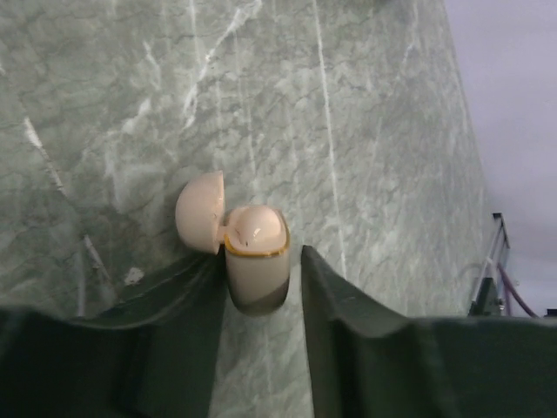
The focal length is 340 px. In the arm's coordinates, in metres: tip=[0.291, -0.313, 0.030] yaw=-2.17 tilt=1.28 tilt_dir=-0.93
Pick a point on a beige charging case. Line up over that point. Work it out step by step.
Beige charging case: at (256, 252)
Where the gripper would land: (238, 254)
Offset right in the picture ≈ -0.022 m (measured parallel to the ground, though from here the point appears right of the landing spot)
Offset up in the picture ≈ -0.004 m
Picture right, in the arm's axes = (cos(yaw), sin(yaw)) = (cos(-2.17), sin(-2.17)) = (-0.564, -0.826)
Picture up, in the arm's axes = (-sin(yaw), cos(yaw)) = (0.826, -0.564)
Move = offset right * picture right + offset up * picture up = -0.022 * (-0.564, -0.826) + (-0.004) * (0.826, -0.564) = (0.009, 0.020) m
New position = tip + move = (0.291, -0.313) + (0.009, 0.020) = (0.300, -0.293) m
Length of the move = sqrt(0.009^2 + 0.020^2) = 0.022 m
Lined up before moving (within 0.02 m)? 0.022 >= 0.02, so no
